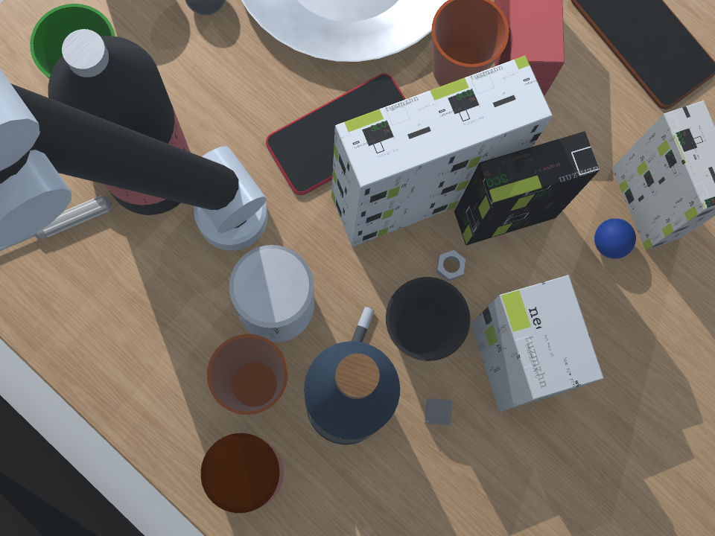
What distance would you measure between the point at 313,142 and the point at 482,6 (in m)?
0.21

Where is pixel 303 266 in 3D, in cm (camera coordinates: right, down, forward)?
(-4.7, -0.2, 93.5)

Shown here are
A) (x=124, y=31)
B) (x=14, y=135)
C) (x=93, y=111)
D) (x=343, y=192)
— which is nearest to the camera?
(x=14, y=135)

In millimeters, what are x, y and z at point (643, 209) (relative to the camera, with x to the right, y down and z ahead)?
(277, -57, 1033)

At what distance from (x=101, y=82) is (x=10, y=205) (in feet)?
0.79

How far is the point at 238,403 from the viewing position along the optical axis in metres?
0.99

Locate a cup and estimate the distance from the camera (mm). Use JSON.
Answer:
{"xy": [247, 374], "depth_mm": 1021}

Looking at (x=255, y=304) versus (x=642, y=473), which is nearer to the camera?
(x=255, y=304)

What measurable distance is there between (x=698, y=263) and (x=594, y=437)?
20.5 cm

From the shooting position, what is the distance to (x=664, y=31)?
3.610 ft

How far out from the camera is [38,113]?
1.887 ft

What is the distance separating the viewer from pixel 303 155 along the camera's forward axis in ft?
3.48

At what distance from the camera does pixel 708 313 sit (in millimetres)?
1053

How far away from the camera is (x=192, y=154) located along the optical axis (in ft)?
2.76

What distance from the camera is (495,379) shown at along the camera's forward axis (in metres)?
1.00

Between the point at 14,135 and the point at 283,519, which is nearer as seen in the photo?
the point at 14,135

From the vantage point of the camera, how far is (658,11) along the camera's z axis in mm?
1104

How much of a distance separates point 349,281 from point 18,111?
0.55m
